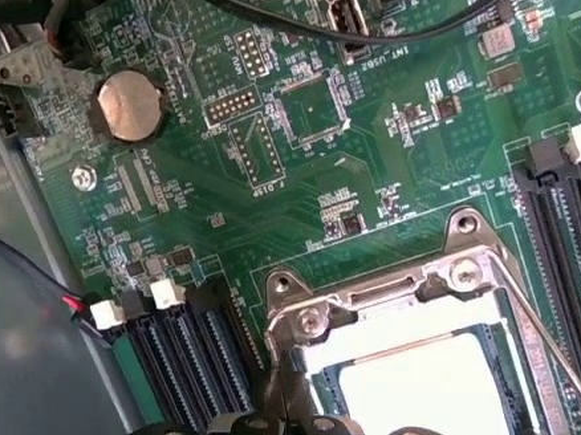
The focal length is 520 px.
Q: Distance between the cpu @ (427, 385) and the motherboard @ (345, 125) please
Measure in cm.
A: approximately 8.0cm
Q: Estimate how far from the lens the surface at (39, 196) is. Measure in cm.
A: approximately 16.4cm
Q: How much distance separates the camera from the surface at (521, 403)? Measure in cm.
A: approximately 15.8cm
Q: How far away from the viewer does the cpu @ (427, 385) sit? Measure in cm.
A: approximately 15.7cm
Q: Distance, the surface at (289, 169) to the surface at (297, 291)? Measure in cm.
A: approximately 3.8cm
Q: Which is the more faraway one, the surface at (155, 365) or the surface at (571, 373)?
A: the surface at (155, 365)
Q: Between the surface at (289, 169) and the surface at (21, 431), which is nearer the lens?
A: the surface at (21, 431)
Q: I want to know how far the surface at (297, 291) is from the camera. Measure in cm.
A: approximately 16.3cm
